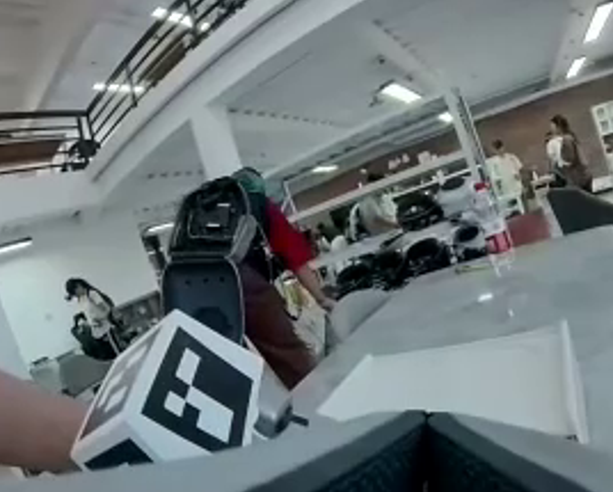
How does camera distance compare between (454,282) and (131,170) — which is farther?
(131,170)

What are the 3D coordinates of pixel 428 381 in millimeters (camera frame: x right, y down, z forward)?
(112, 134, 309)

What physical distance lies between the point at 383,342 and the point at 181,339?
54.0cm

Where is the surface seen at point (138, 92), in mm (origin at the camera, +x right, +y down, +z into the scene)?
(-2269, -1913, 4408)

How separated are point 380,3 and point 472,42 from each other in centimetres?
191.0

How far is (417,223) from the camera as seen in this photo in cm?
227.7

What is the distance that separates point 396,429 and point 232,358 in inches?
4.61

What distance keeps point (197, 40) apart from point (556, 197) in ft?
12.281

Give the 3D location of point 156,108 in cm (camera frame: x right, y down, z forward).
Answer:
(-155.6, -133.1, 346.6)

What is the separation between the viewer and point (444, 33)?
3110 mm

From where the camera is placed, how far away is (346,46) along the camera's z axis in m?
3.132

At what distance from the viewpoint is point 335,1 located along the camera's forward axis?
86.59 inches

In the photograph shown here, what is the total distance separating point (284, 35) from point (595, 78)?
13.929 feet

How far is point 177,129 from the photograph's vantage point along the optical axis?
3448mm

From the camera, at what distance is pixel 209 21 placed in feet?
11.195

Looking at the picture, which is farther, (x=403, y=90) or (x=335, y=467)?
(x=403, y=90)

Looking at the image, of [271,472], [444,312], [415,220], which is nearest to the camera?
[271,472]

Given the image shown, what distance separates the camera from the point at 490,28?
306.2 centimetres

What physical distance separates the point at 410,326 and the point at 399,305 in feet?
0.588

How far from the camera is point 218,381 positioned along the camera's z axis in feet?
0.575

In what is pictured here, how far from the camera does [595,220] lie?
2.957ft

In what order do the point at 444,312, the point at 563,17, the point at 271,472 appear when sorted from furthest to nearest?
the point at 563,17 > the point at 444,312 > the point at 271,472

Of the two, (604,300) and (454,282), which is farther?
(454,282)
